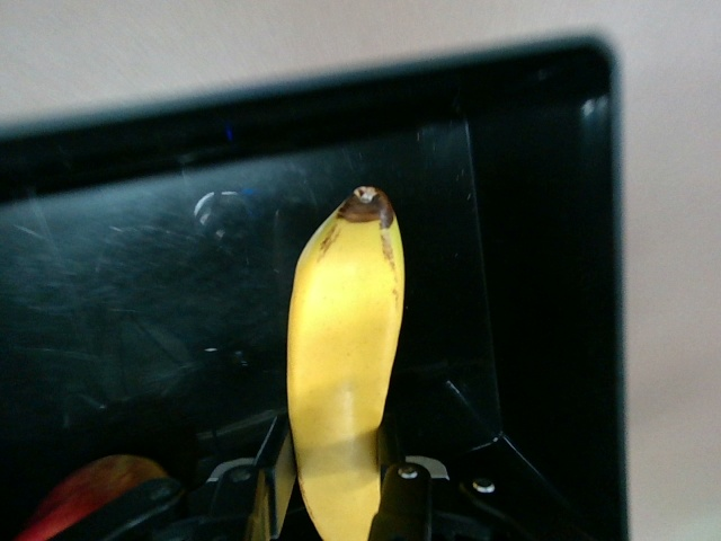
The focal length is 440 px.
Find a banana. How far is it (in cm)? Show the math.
Position in the image: (346, 299)
Endpoints: (287, 356), (391, 369)
Apparent span = √((391 − 287)² + (369 − 356)²) = 105 px
Real span ≈ 3.5 cm
Distance from the camera = focal length × real span ÷ apparent span = 440 × 3.5 ÷ 105 = 14.7 cm
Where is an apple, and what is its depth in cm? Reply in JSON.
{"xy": [94, 485], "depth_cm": 21.6}
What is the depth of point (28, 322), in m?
0.208
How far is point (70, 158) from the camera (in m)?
0.187
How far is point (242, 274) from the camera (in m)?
0.227
